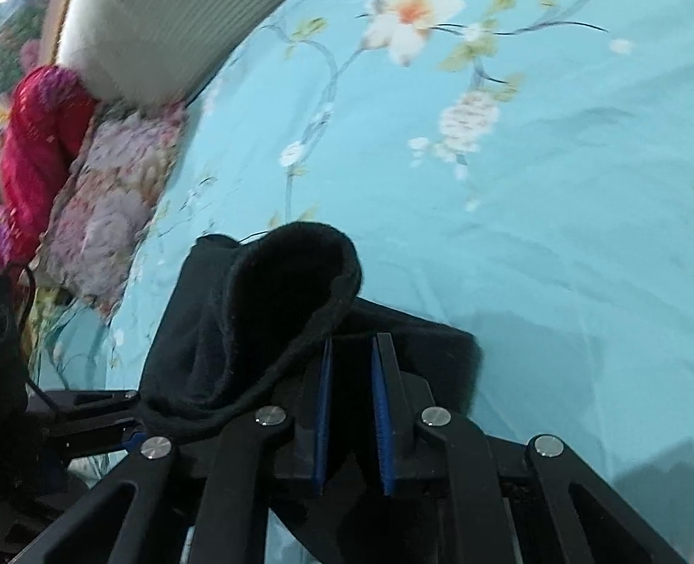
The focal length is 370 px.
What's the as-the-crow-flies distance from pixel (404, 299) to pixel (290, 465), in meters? 0.137 meters
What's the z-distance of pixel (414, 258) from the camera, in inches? 7.9 inches
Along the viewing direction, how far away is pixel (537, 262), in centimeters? 14.3 centimeters
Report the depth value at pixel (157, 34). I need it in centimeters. 44.8 centimeters
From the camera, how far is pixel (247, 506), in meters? 0.056 meters
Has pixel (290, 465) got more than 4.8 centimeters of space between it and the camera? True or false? true
